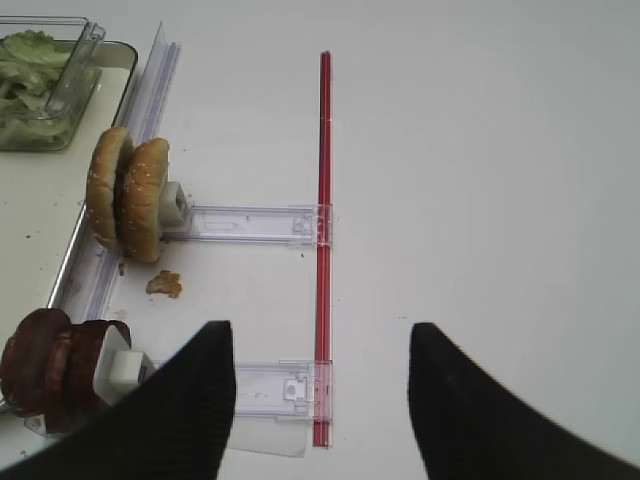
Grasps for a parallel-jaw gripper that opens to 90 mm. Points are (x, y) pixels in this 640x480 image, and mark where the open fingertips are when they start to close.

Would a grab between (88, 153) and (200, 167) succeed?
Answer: Yes

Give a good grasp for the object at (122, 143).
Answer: [[83, 167], [192, 199]]

